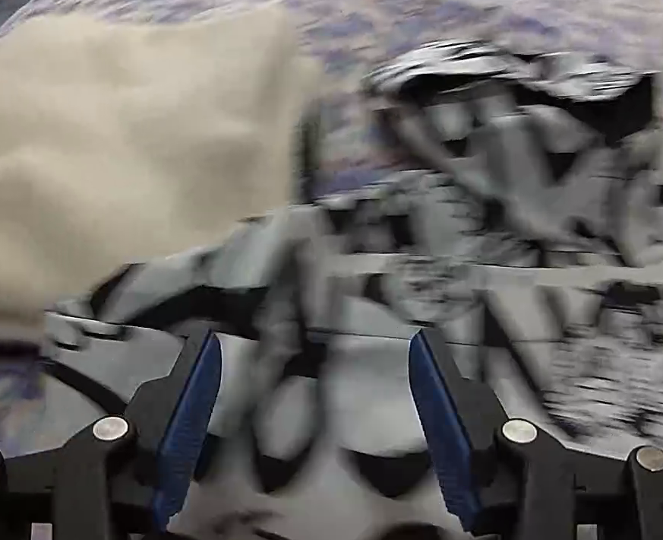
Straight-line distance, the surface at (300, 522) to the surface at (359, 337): 0.091 m.
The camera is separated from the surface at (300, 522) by 0.177 m.
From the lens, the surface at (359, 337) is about 0.224 m away.
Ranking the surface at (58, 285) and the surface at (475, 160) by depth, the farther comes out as the surface at (475, 160).
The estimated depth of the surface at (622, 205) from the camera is 0.289 m.
